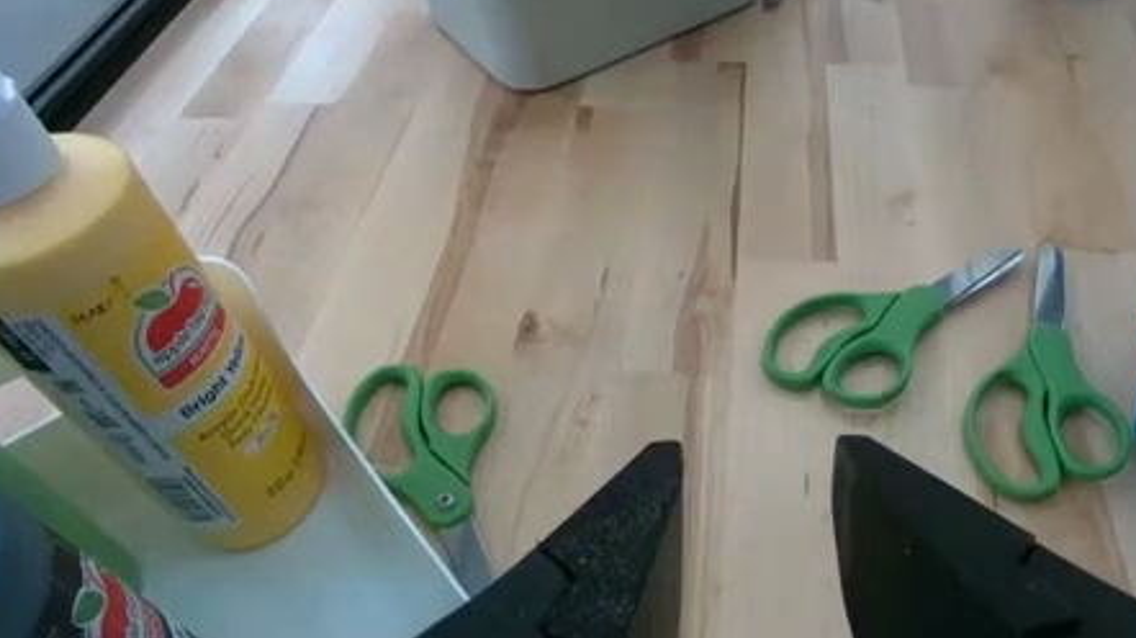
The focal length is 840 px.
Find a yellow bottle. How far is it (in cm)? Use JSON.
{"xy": [39, 240], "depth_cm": 17.9}
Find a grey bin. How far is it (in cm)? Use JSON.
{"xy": [553, 9], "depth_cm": 41.4}
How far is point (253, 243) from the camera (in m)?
0.382
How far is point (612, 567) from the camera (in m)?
0.070
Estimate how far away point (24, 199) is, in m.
0.180
